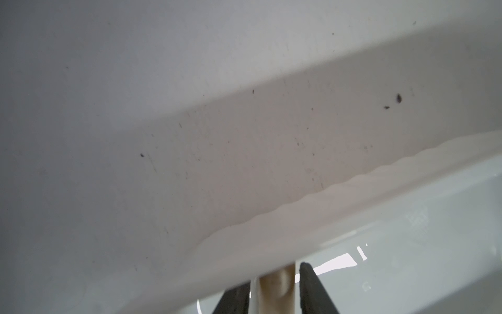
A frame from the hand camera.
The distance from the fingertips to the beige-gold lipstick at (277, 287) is 10 millimetres.
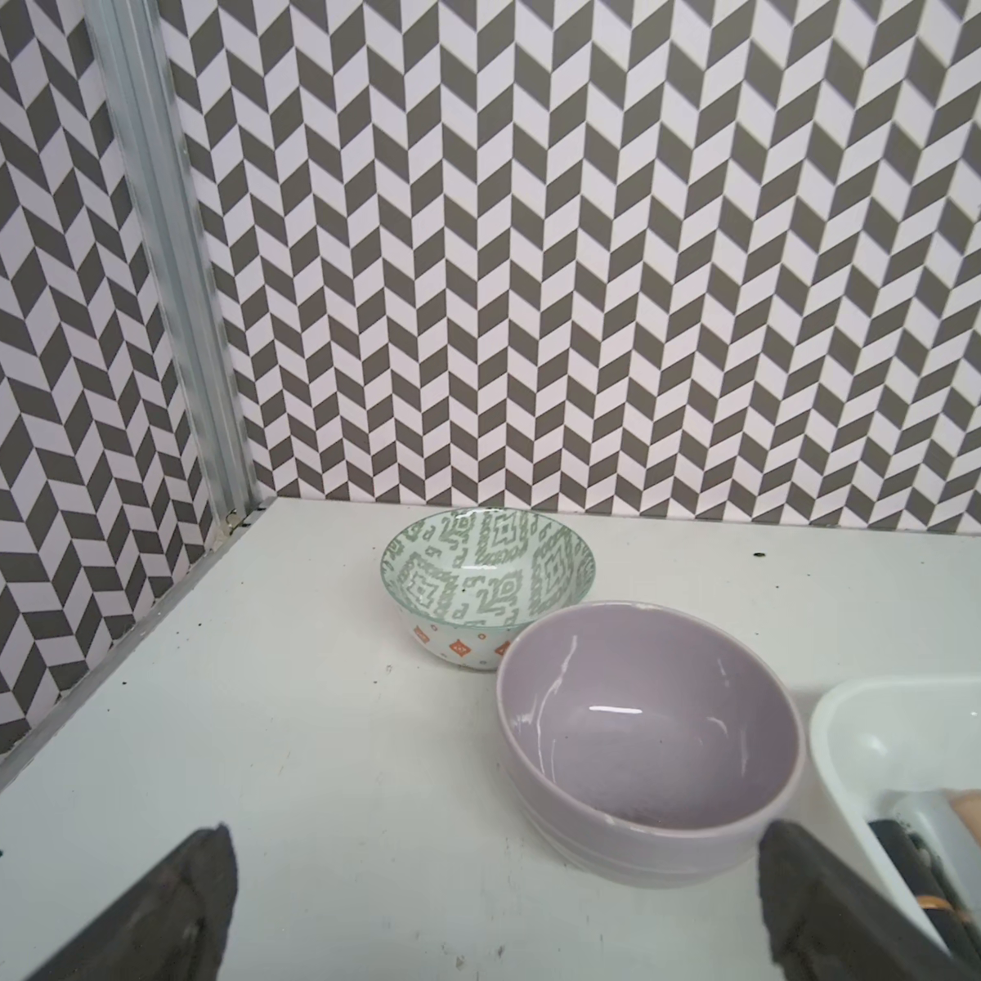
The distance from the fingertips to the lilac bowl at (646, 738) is 202 millimetres.
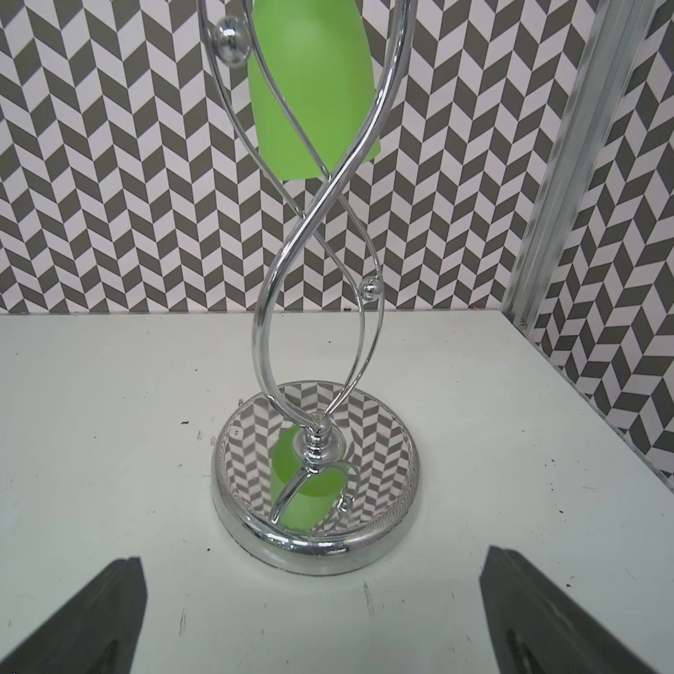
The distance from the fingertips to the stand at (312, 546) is 120 millimetres.
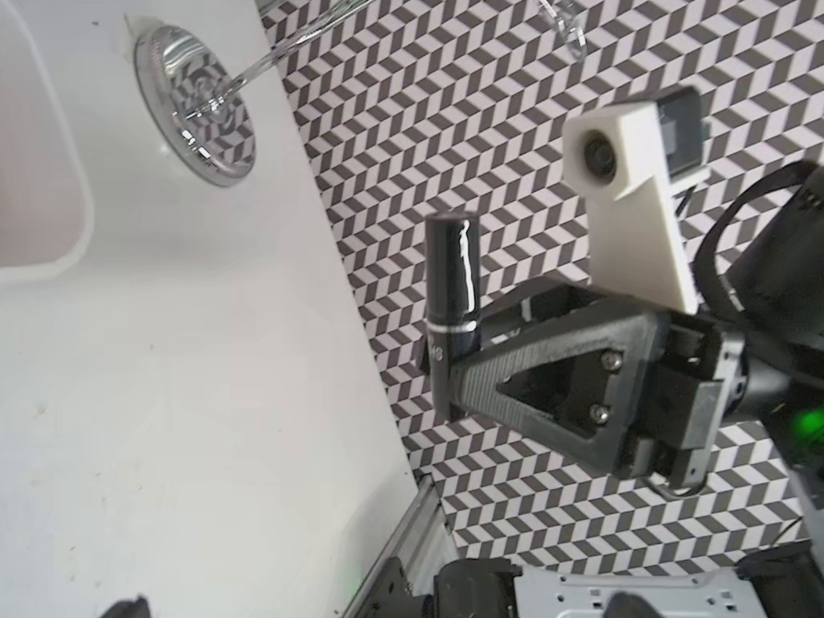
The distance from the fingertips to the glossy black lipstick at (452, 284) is 119 millimetres.
